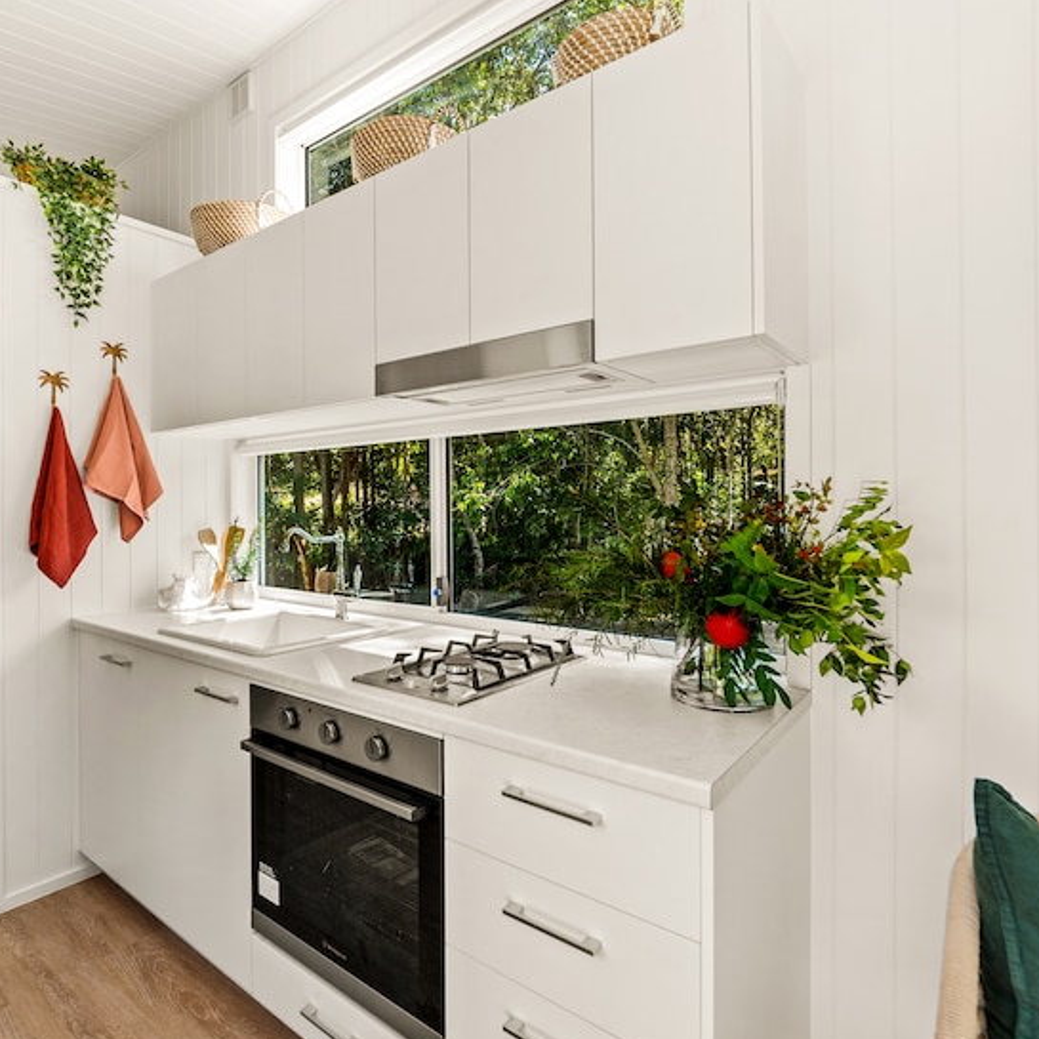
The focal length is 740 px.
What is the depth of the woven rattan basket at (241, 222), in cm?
251.4
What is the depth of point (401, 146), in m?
1.988
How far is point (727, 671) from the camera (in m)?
1.427
